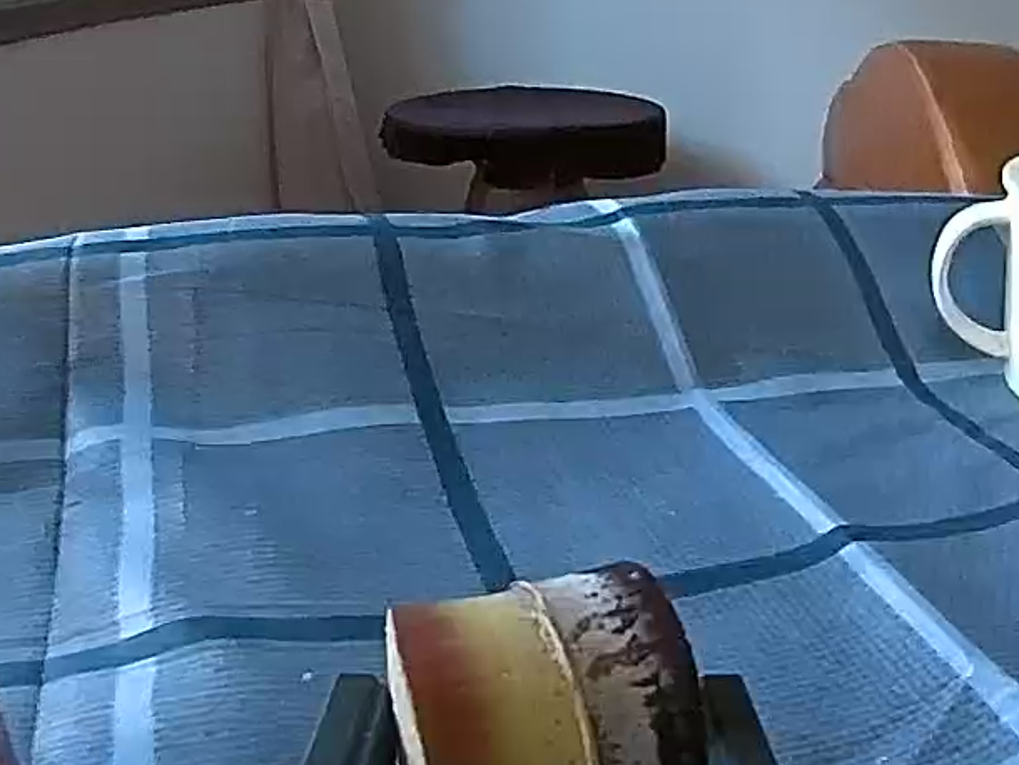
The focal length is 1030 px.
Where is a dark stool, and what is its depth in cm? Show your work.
Position in the image: (532, 142)
Edges: (391, 156), (665, 136)
Apparent span = √((665 - 391)² + (156 - 136)²) = 275 px
Physical span ≈ 57.3 cm
Distance = focal length · physical span / apparent span = 1030 · 57.3 / 275 = 214.6 cm
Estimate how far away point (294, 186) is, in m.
2.433
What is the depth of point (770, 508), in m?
0.327
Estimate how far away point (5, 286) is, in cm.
37.3
